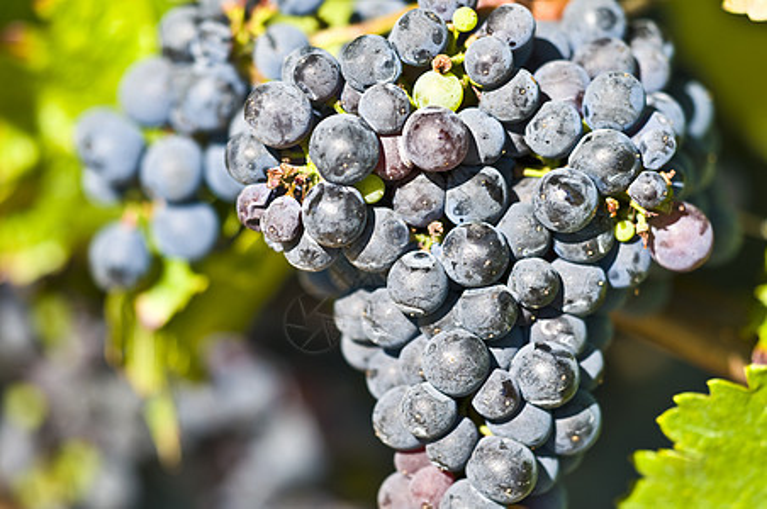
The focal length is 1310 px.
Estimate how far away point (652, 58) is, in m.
0.267
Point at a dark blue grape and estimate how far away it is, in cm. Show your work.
Position in the image: (109, 145)
Endpoints: (85, 112), (133, 177)
Span in the image = sqrt((133 - 85)^2 + (177 - 112)^2) = 81 px
True span ≈ 1.9 cm
Depth = focal length * true span / span in the image = 1310 * 1.9 / 81 = 30.7 cm
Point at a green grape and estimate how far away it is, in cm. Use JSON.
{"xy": [438, 90], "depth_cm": 24.4}
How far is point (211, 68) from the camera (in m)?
0.287
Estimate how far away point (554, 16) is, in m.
0.275
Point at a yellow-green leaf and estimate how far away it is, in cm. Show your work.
Position in the image: (168, 294)
Endpoints: (141, 324), (190, 267)
Span in the image = sqrt((190 - 141)^2 + (324 - 267)^2) = 75 px
True span ≈ 1.9 cm
Depth = focal length * true span / span in the image = 1310 * 1.9 / 75 = 33.2 cm
